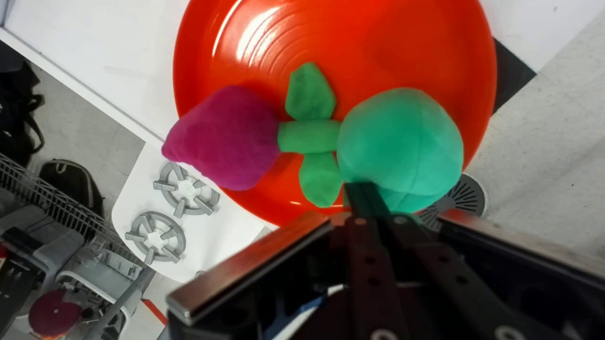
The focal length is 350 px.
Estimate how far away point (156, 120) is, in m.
0.25
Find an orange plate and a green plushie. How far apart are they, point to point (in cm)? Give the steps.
Orange plate: pixel (383, 45), depth: about 19.7 cm
Green plushie: pixel (400, 148), depth: about 15.7 cm
Difference across the image: about 6.1 cm
Depth difference = 19.7 - 15.7 = 4.0 cm
Straight-line distance = sqrt(difference across the image^2 + depth difference^2) = sqrt(6.1^2 + 4.0^2) = 7.3 cm
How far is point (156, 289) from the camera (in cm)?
149.6
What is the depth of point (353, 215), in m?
0.14
